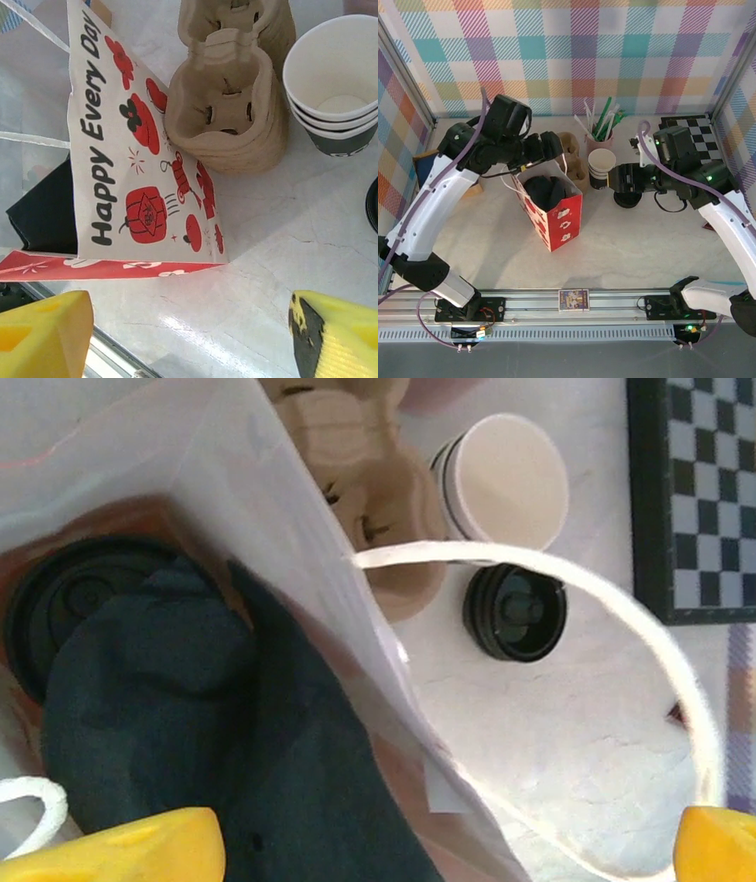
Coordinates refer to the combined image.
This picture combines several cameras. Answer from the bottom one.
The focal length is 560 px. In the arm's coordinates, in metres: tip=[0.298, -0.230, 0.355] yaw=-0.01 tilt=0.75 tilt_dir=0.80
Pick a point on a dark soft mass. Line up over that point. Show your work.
Dark soft mass: pixel (212, 752)
Going straight down, the gripper lands at: (223, 732)
Gap right in the picture ~ -0.005 m
Gap up in the picture ~ -0.008 m
Picture right, in the arm's axes = (cos(yaw), sin(yaw)) = (cos(-0.01), sin(-0.01)) = (1.000, -0.010)
Picture up, in the arm's axes = (-sin(yaw), cos(yaw)) = (0.010, 1.000)
Move = gap right * picture right + gap up * picture up = -0.005 * (1.000, -0.010) + (-0.008) * (0.010, 1.000) = (-0.005, -0.008) m
Goal = tip + move = (0.298, -0.230) + (-0.005, -0.008) = (0.293, -0.238) m
Distance to move = sqrt((-0.005)**2 + (-0.008)**2) = 0.009 m
Lined up before the move (within 0.02 m)? 0.009 < 0.02, so yes
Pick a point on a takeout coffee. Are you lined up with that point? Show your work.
Takeout coffee: pixel (79, 606)
Going straight down, the gripper lands at: (223, 732)
Gap right in the picture ~ -0.057 m
Gap up in the picture ~ 0.055 m
Picture right, in the arm's axes = (cos(yaw), sin(yaw)) = (cos(-0.01), sin(-0.01)) = (1.000, -0.010)
Picture up, in the arm's axes = (-sin(yaw), cos(yaw)) = (0.010, 1.000)
Move = gap right * picture right + gap up * picture up = -0.057 * (1.000, -0.010) + 0.055 * (0.010, 1.000) = (-0.056, 0.056) m
Goal = tip + move = (0.298, -0.230) + (-0.056, 0.056) = (0.242, -0.174) m
Distance to move = sqrt((-0.056)**2 + 0.056**2) = 0.079 m
Lined up (within 0.02 m)? 0.079 >= 0.02, so no
